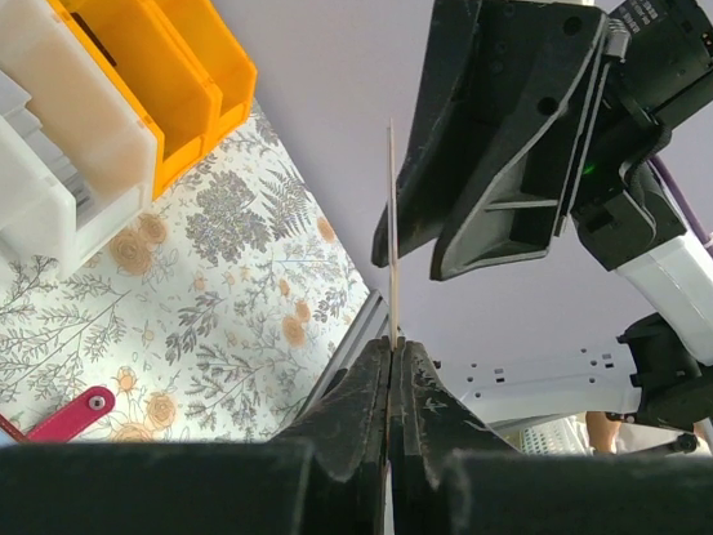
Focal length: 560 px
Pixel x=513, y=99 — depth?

23.4 cm.

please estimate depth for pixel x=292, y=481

3.3 cm.

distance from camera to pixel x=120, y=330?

45.9 cm.

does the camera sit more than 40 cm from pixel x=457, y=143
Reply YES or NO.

NO.

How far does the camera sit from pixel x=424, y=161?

21.2 cm.

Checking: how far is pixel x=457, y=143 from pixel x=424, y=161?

2.7 cm.

